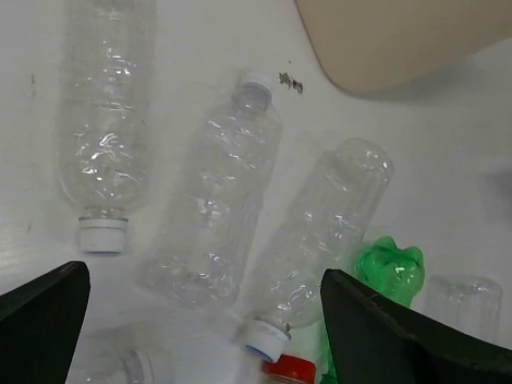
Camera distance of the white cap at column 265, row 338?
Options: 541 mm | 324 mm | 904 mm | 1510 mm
324 mm
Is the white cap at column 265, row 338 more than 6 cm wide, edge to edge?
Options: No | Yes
No
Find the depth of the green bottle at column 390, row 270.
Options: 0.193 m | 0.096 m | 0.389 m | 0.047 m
0.389 m
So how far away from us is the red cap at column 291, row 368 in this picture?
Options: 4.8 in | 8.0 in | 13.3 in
13.3 in
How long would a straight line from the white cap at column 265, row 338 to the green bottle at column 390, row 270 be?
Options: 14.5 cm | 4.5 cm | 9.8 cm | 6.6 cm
14.5 cm
